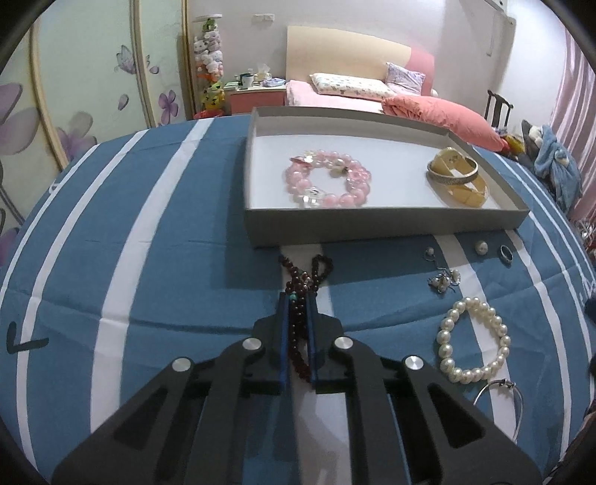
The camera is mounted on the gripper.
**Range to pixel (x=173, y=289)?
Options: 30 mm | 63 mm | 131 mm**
131 mm

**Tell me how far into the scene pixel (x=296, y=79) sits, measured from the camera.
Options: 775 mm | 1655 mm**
1655 mm

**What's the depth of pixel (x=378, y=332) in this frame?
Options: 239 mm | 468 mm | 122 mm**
122 mm

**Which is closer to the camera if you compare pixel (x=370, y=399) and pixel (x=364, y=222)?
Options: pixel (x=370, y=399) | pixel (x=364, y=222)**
pixel (x=370, y=399)

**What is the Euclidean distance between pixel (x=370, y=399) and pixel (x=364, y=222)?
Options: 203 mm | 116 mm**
116 mm

